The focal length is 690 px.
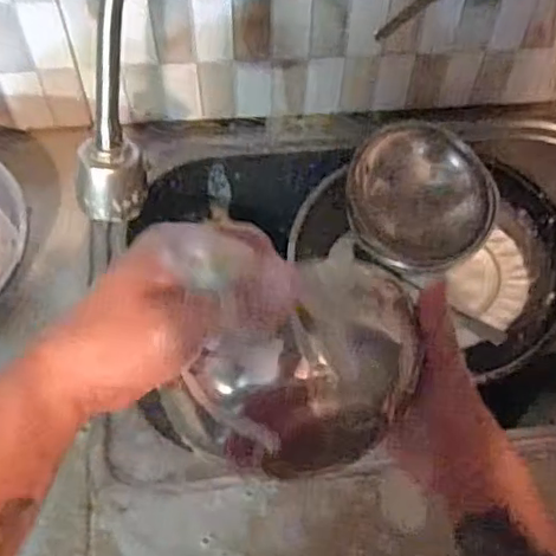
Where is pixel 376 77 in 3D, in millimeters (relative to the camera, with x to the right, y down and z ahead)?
(105, -207, 728)

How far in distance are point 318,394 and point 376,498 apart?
0.23m

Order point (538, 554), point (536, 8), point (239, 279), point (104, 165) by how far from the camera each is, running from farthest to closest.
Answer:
point (536, 8) > point (104, 165) > point (538, 554) > point (239, 279)

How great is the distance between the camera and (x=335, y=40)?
68.9cm

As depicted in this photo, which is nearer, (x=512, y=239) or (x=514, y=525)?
(x=514, y=525)

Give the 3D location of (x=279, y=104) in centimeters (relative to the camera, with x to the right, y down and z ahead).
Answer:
(0.4, -18.2, 74.8)

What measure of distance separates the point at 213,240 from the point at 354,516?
30.6cm

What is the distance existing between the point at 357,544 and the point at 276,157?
430 millimetres

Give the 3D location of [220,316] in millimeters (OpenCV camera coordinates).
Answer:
(-26, 19, 327)

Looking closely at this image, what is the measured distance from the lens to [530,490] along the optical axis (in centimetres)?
39.4

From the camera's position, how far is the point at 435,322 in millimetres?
382

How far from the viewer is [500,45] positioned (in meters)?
0.71

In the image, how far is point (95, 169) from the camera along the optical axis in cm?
49.8

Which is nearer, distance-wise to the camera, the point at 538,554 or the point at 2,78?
the point at 538,554

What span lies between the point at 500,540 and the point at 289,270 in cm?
20.0

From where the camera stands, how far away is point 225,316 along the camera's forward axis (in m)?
0.33

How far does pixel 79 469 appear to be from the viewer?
0.57 meters

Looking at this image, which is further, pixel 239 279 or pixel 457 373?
pixel 457 373

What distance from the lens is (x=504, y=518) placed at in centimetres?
37.9

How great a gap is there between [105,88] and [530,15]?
44.2 cm

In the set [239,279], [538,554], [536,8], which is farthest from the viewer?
[536,8]

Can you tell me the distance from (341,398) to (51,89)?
493 millimetres

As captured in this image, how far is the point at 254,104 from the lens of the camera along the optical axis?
746mm
